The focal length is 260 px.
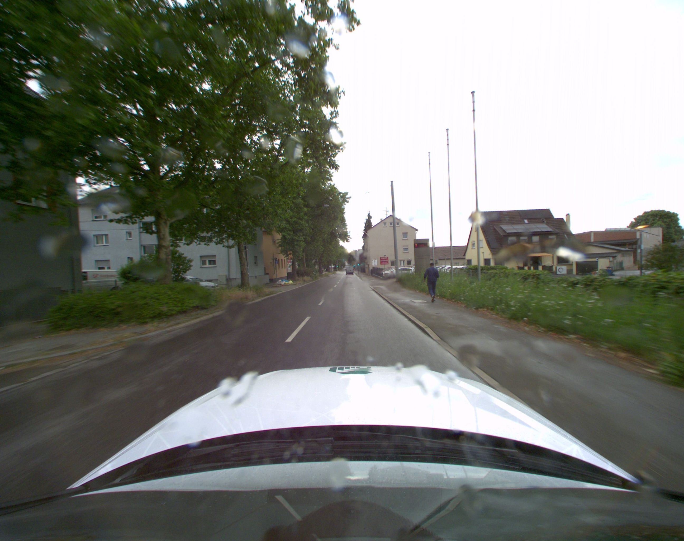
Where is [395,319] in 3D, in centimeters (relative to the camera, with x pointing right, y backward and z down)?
(150, -784, 153)

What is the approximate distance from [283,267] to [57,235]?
107 feet

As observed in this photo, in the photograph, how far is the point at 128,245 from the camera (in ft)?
86.1

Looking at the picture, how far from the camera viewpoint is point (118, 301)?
6974mm

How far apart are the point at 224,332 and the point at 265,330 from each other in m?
1.01

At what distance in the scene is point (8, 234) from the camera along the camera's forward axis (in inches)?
431

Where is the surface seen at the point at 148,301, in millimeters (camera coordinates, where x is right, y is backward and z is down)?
(-5619, -7235, 898)

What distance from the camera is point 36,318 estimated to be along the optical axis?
9.66 metres

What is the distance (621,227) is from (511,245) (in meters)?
48.0

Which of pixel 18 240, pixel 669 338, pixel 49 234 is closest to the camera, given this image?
pixel 669 338

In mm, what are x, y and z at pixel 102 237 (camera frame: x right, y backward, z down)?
(-25335, -26550, -3256)

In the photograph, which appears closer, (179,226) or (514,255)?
(179,226)

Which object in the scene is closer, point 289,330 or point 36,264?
point 289,330

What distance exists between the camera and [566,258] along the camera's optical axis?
125 ft

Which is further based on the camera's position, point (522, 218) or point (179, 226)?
point (522, 218)

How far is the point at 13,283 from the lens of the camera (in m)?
11.0

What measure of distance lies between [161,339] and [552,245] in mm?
48037

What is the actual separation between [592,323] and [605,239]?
81.8m

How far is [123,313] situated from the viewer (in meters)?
7.20

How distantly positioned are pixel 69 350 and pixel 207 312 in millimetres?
4135

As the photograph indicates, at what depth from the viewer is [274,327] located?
7.03 m

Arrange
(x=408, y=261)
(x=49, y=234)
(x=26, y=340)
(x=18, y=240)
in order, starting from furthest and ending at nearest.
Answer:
(x=408, y=261) > (x=49, y=234) > (x=18, y=240) > (x=26, y=340)

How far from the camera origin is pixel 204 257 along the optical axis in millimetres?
26361
